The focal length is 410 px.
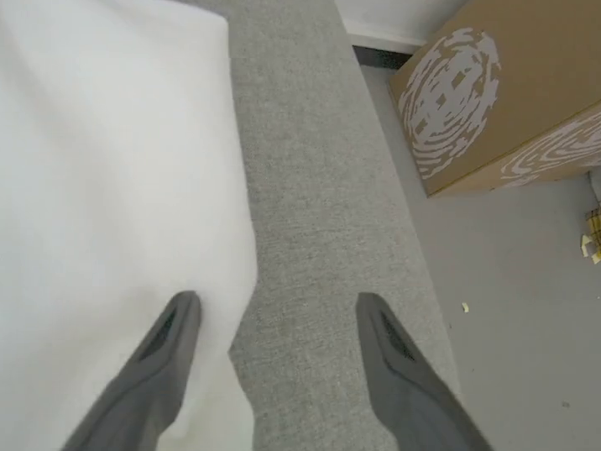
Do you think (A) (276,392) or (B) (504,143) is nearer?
(A) (276,392)

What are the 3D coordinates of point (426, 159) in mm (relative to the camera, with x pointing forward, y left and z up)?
(723, -213, 111)

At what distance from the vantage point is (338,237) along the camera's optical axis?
0.189 m

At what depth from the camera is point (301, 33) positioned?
0.750 feet

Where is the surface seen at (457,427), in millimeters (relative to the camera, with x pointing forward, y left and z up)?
(70, -27, -35)

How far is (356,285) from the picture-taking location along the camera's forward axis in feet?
0.605

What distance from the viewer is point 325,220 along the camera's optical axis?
0.188 meters

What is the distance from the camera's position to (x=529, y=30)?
0.578 metres

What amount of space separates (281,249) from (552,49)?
565mm

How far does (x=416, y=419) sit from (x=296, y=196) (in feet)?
0.399

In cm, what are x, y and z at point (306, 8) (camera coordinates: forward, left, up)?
(24.0, -0.3, 12.2)

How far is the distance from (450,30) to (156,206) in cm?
67.7

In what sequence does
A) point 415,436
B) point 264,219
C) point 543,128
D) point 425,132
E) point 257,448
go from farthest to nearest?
point 425,132 → point 543,128 → point 264,219 → point 257,448 → point 415,436

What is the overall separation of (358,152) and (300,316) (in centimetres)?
9.6

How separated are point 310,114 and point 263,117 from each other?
29 millimetres

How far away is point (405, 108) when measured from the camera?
0.756 meters

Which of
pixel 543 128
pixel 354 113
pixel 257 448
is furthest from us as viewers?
pixel 543 128

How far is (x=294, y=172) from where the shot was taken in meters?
0.188

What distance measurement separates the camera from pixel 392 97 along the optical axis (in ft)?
2.558

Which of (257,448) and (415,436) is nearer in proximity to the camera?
(415,436)

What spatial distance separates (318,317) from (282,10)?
6.45 inches

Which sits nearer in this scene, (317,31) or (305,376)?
(305,376)

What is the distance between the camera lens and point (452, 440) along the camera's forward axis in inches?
2.70
